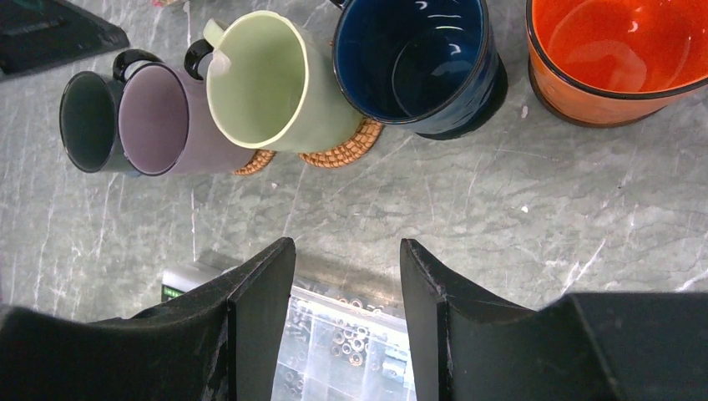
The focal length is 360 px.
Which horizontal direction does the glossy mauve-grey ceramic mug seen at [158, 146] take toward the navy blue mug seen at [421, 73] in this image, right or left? Right
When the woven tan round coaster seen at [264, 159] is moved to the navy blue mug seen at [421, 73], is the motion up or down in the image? Up
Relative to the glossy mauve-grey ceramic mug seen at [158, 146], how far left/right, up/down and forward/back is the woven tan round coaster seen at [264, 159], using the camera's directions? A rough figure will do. 9 cm right, then 1 cm down, then 3 cm forward
